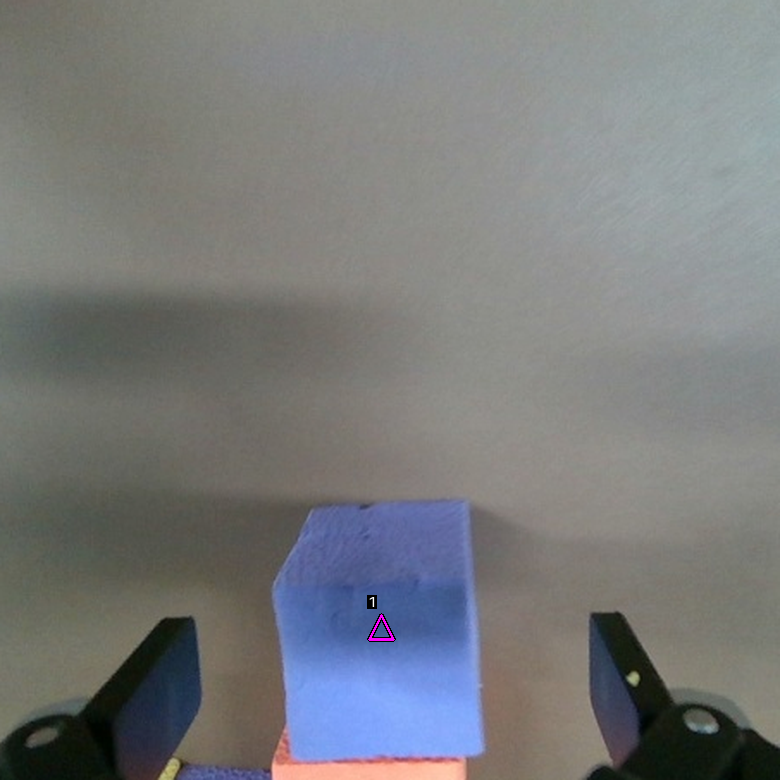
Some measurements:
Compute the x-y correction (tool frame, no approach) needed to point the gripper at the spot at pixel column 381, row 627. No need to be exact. Left by 0.01 m / down by 0.01 m.
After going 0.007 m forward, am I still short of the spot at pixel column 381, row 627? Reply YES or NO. YES.
